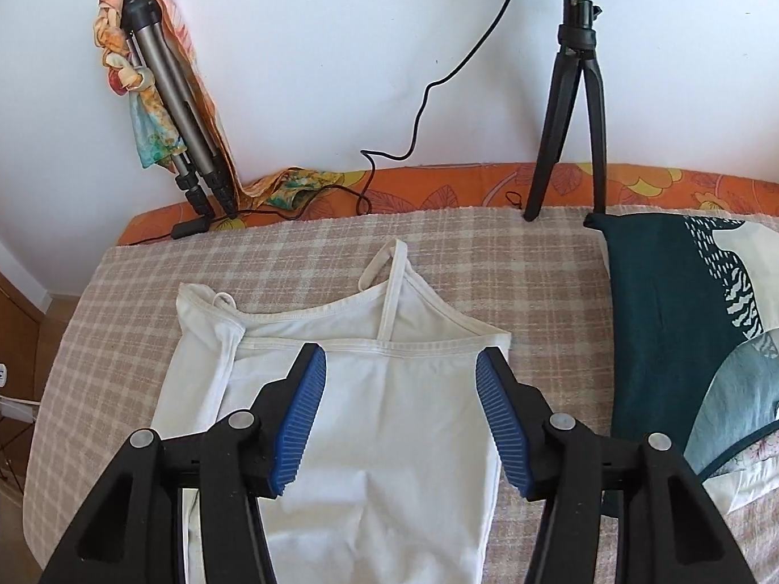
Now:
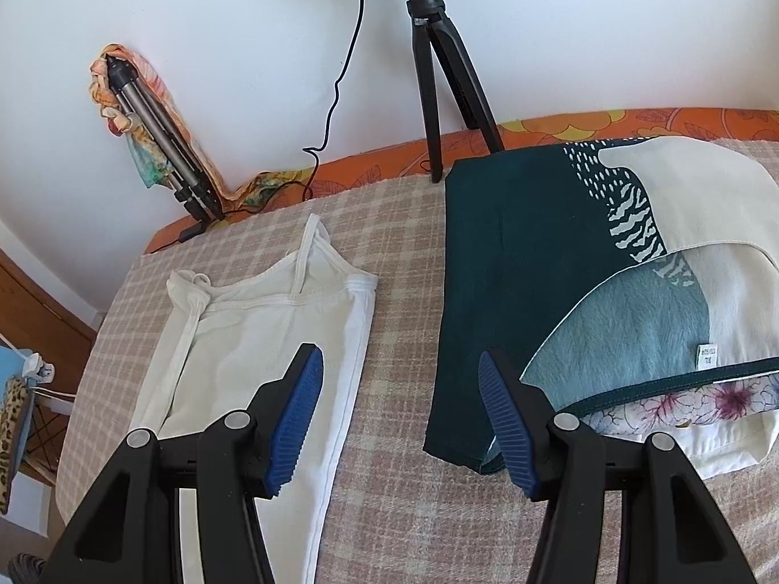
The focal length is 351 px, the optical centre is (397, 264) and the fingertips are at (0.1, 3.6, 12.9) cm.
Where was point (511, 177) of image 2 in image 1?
[655, 246]
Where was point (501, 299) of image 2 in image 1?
[668, 371]
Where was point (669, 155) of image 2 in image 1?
[758, 243]
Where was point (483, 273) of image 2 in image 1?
[651, 345]
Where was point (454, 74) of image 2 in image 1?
[588, 115]
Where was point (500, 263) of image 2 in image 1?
[663, 336]
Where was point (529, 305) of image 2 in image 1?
[687, 376]
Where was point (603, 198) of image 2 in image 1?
[719, 278]
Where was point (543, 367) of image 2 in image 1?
[702, 430]
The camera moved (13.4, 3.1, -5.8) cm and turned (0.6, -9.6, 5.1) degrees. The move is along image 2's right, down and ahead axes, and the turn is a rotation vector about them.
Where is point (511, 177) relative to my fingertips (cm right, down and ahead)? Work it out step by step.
Match in image 1: (655, 246)
Lens distortion: too large to triangulate
Depth by eye ~ 22.2 cm
Right of the camera ~ 7.7 cm
Down from the camera ~ -5.9 cm
From the fingertips = (right, down, depth) - fingertips = (7.7, -5.9, 22.2) - (0.1, 3.6, 12.9) = (7.6, -9.5, 9.3) cm
If I closed now, would that point be between the fingertips? no
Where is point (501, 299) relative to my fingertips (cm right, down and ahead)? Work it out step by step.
Match in image 1: (668, 371)
Lens distortion: too large to triangulate
Depth by eye ~ 18.3 cm
Right of the camera ~ 5.6 cm
Down from the camera ~ 1.9 cm
From the fingertips = (right, down, depth) - fingertips = (5.6, 1.9, 18.3) - (0.1, 3.6, 12.9) = (5.5, -1.7, 5.4) cm
If I closed now, would that point be between the fingertips? no
